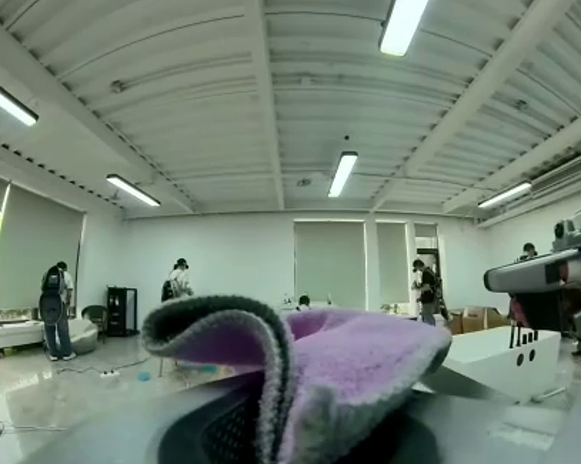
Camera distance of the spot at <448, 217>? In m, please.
The depth is 4.52m.
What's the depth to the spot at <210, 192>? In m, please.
It's about 3.96m away.
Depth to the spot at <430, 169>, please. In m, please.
I'd say 3.17m.
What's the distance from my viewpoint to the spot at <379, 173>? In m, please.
3.42m, roughly.
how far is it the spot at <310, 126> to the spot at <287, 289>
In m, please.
It's about 2.97m.
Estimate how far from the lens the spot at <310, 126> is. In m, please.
Approximately 2.43m.
